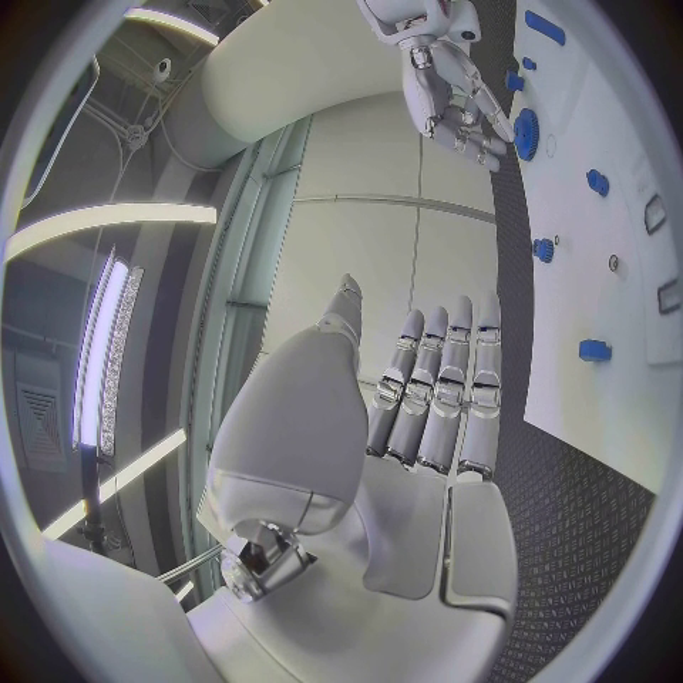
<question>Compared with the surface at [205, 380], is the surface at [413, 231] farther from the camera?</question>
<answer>No</answer>
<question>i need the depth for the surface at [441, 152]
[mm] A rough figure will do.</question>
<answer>948 millimeters</answer>
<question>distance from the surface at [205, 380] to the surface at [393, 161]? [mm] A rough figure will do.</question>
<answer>2311 millimeters</answer>
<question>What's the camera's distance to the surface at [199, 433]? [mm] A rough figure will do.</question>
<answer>1684 millimeters</answer>
